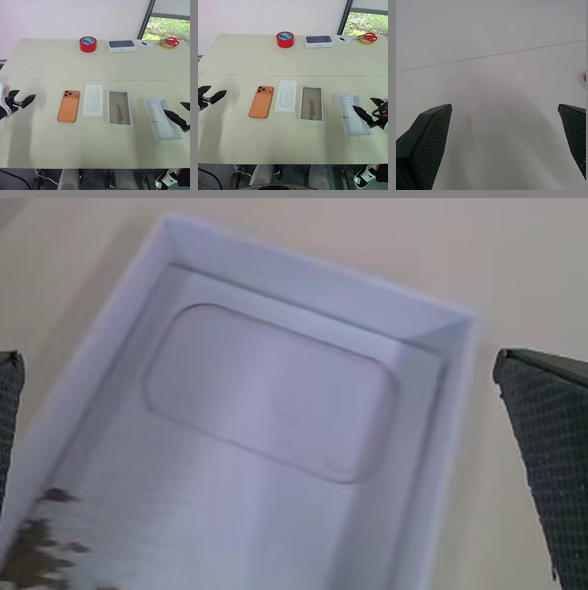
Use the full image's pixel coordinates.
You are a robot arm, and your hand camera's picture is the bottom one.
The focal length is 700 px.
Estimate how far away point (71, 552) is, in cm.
17.0
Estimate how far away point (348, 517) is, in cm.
17.8
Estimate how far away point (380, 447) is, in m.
0.189
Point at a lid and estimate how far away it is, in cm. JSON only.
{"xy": [228, 506], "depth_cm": 17.9}
